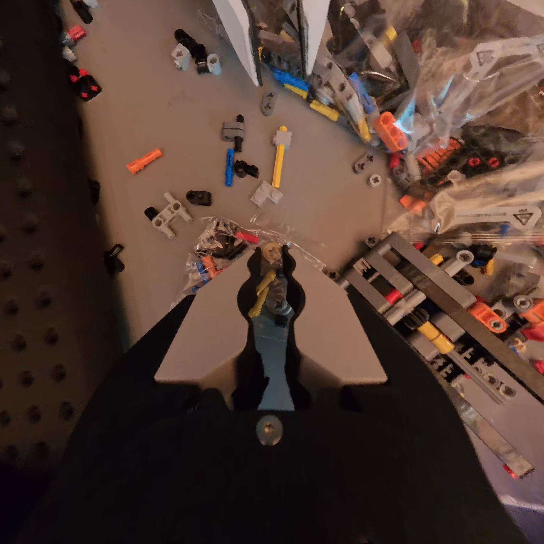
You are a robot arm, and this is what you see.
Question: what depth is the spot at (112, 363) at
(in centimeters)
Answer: 14.1 cm

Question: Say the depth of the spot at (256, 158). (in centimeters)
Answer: 15.7 cm

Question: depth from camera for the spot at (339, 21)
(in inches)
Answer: 5.5 in

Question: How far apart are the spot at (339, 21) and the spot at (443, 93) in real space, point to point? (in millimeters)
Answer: 77 mm

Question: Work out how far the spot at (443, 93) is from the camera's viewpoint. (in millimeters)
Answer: 135 mm

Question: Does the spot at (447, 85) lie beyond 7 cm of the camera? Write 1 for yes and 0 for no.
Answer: 1

